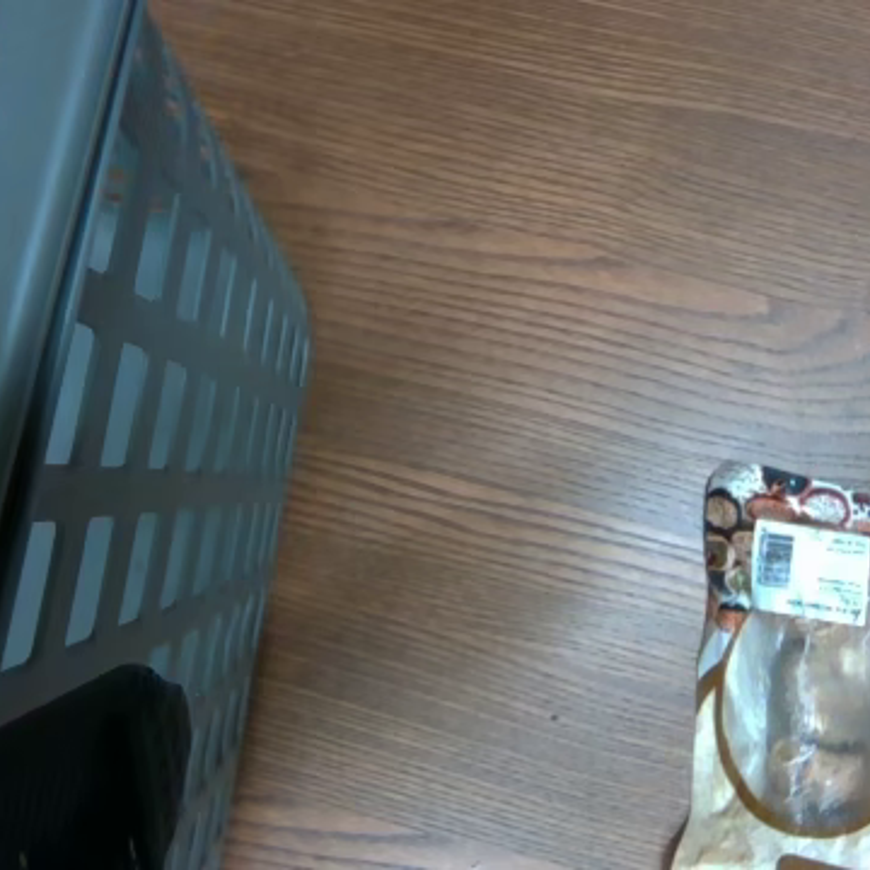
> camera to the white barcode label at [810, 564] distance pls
33.8 cm
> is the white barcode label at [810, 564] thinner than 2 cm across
No
